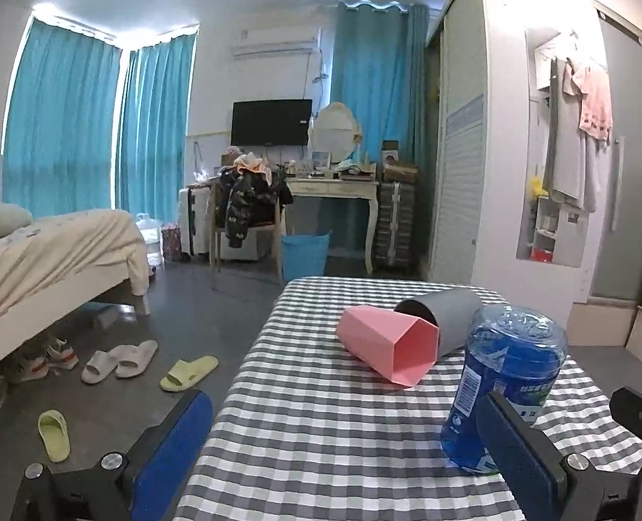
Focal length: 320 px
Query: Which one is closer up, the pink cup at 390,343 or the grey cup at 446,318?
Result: the pink cup
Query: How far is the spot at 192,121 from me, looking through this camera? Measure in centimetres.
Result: approximately 278.6 cm
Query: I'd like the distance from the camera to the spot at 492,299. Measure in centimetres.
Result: approximately 50.5 cm
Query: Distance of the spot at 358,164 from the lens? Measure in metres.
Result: approximately 2.519 m
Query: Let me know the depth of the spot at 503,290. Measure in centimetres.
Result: approximately 124.6 cm
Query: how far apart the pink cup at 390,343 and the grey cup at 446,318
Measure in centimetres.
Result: approximately 7.8 cm
